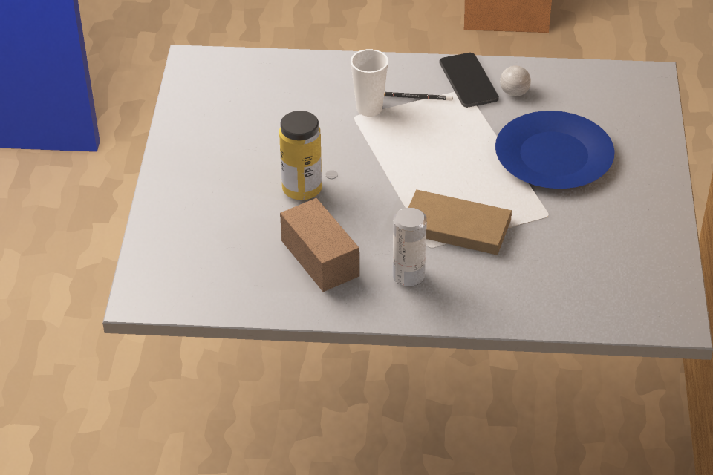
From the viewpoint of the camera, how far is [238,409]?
133.78 inches

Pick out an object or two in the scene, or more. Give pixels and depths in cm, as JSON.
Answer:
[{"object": "phone", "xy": [469, 79], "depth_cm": 295.7}, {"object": "pencil", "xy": [418, 96], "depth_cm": 292.6}]

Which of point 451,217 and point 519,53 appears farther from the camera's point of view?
point 519,53

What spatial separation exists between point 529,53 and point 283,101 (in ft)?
4.91

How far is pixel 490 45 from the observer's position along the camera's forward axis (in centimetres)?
430.7

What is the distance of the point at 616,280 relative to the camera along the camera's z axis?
2.60m

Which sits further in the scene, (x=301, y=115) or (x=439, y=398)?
(x=439, y=398)

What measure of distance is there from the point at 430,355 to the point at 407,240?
103.1 cm

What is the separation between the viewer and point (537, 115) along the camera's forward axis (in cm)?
287.2

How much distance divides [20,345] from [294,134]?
3.877ft

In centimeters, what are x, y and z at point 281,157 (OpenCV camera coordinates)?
(-12.6, -13.5, 269.0)

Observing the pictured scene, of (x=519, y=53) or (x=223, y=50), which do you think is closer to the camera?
(x=223, y=50)

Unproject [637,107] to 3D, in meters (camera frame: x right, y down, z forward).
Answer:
(0.515, -0.239, 2.913)

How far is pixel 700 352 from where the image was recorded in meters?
2.50

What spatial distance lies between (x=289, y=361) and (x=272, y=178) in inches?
31.84

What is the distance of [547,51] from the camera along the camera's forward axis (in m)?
4.29

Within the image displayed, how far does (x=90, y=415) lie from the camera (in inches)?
133.37

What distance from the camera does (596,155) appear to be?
9.188 feet
